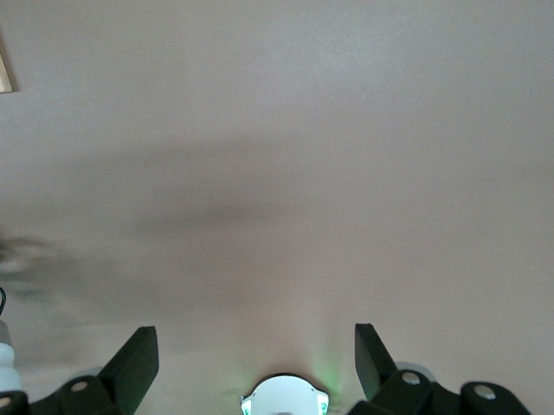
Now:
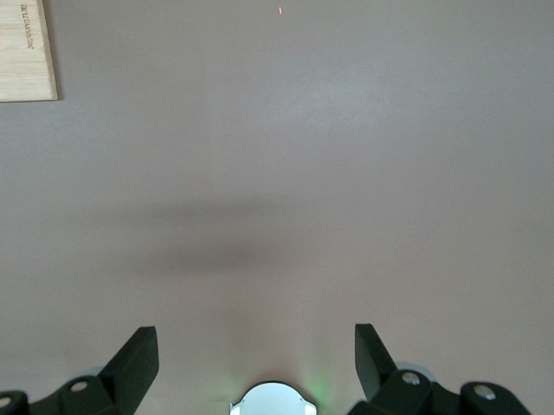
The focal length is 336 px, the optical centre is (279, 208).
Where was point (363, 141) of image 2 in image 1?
[373, 120]
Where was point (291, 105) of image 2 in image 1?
[287, 82]
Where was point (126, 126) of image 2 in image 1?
[98, 118]
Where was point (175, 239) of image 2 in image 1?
[168, 239]
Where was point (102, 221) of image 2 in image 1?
[86, 225]
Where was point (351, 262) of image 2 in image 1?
[361, 252]
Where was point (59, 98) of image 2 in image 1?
[14, 90]
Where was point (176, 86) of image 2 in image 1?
[150, 67]
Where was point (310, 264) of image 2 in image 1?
[316, 257]
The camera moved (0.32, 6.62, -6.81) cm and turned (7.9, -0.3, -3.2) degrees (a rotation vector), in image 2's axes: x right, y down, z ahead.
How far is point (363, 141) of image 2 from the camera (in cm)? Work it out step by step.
Same point in image 1: (373, 120)
Lens distortion: small
Corrected for the turn = (373, 120) rotated by (-7.9, 0.3, 3.2) degrees = (376, 173)
Disparity in y = 173 − 141 = 32 px
Pixels from centre = 173 − 208 = -35 px
Depth = (focal length × move down − pixels from centre × move ahead) / disparity = (336 × 6.62 − (-35) × (-6.81)) / 32 = (2224.32 − 238.35) / 32 = 1985.97 / 32 = 62.1 cm
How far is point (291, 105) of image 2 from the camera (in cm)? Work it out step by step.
Same point in image 1: (287, 82)
Lens distortion: small
Corrected for the turn = (287, 82) rotated by (-7.9, 0.3, 3.2) degrees = (294, 133)
Disparity in y = 133 − 105 = 28 px
Pixels from centre = 133 − 208 = -75 px
Depth = (focal length × move down − pixels from centre × move ahead) / disparity = (336 × 6.62 − (-75) × (-6.81)) / 28 = (2224.32 − 510.75) / 28 = 1713.57 / 28 = 61.2 cm
